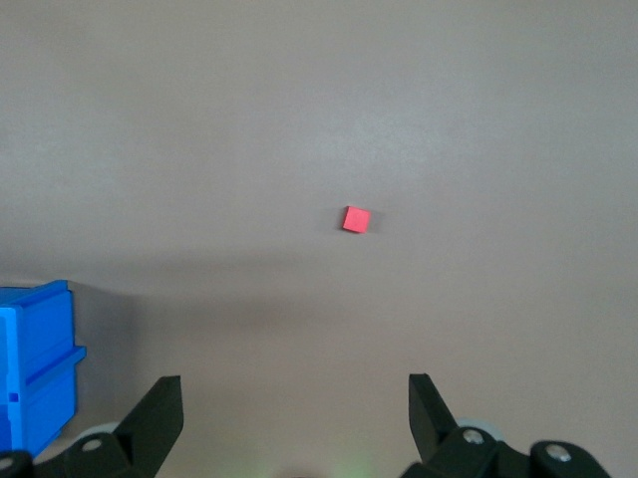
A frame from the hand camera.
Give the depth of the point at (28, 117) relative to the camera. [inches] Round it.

24

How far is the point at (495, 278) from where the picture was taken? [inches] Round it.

26

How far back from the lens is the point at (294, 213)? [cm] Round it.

63

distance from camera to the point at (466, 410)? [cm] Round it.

68

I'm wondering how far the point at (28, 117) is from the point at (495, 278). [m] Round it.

0.81

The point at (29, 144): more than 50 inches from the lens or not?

no

